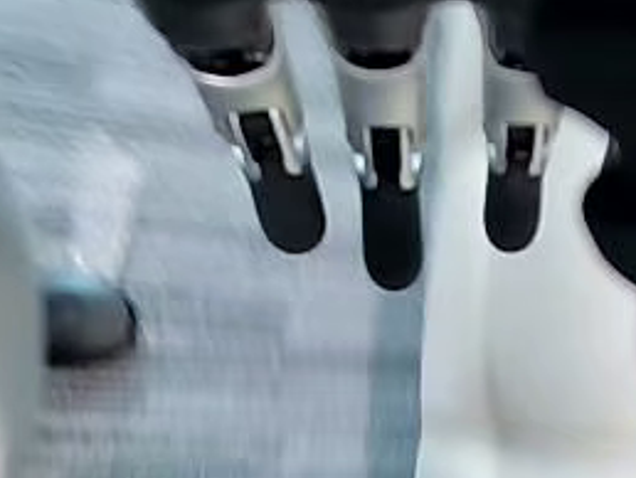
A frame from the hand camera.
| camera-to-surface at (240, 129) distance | 0.157 m. |
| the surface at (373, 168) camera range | 0.176 m. |
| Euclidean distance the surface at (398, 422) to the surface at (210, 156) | 0.266 m. |
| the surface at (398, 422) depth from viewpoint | 0.631 m. |
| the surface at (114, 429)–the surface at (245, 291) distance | 0.148 m. |
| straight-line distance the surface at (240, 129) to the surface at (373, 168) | 0.033 m. |
